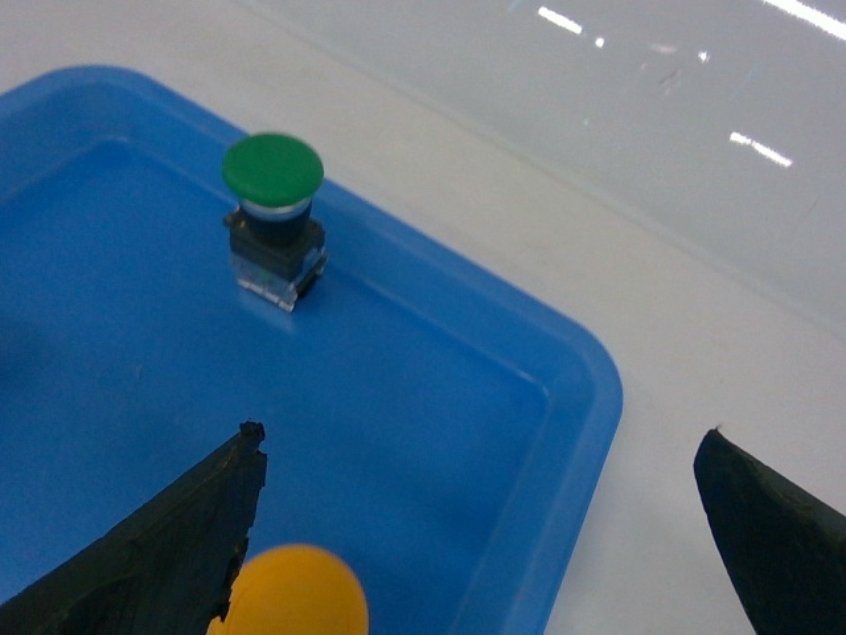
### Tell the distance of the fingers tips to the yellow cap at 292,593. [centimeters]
6.6

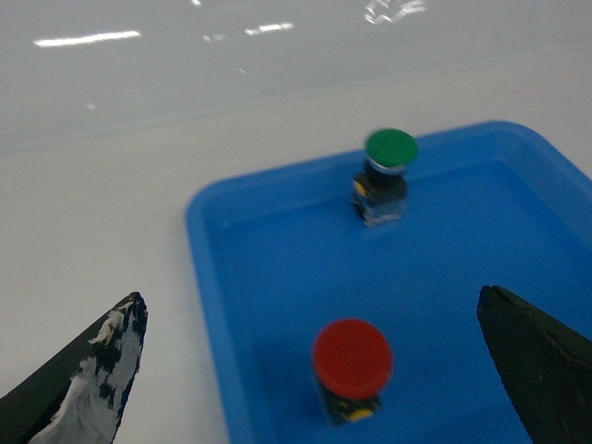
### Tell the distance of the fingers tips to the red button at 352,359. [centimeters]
10.9

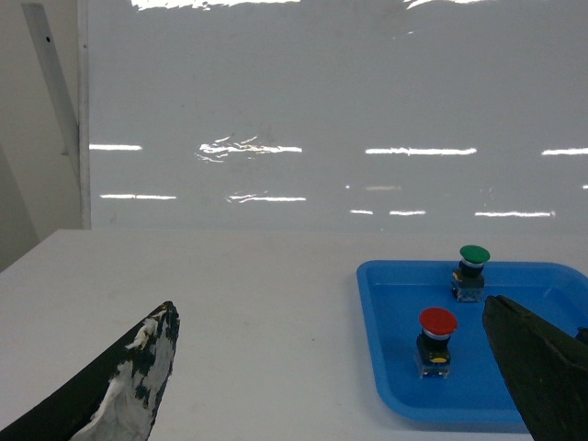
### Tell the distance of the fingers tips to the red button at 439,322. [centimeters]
32.5

